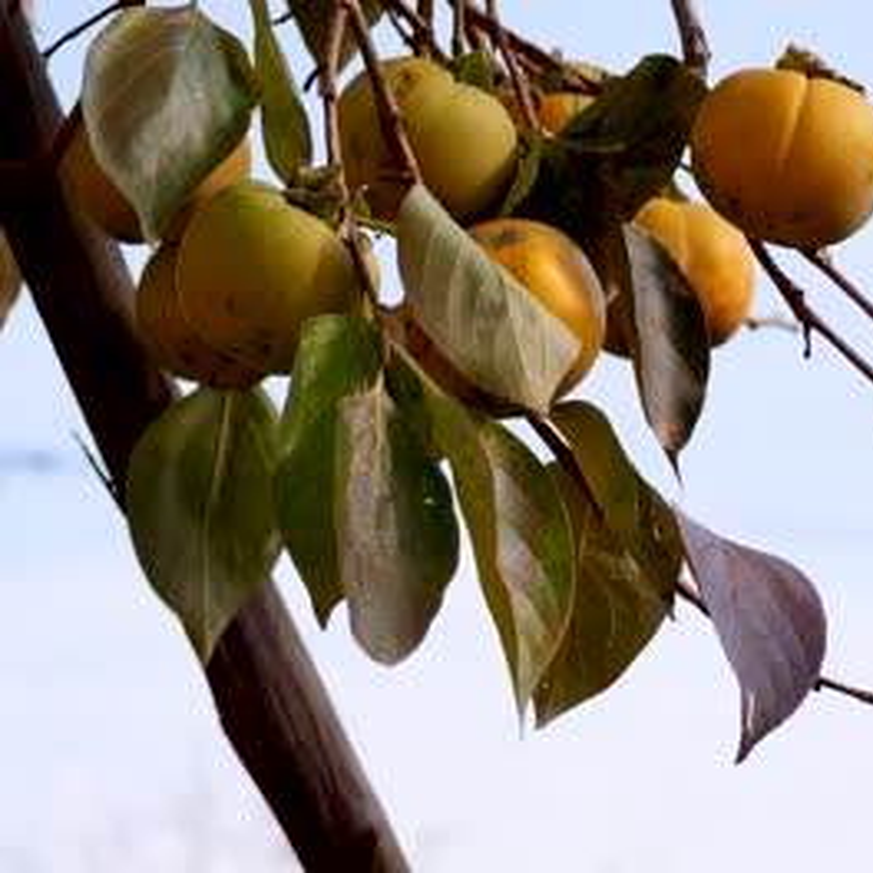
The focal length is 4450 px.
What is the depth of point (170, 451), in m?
1.553
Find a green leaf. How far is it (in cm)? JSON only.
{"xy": [514, 540], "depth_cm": 143.9}
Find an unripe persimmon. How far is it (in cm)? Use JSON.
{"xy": [791, 157], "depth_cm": 157.0}
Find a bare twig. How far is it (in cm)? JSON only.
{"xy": [871, 372], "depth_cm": 178.8}
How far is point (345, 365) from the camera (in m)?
1.435
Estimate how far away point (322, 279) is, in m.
1.473
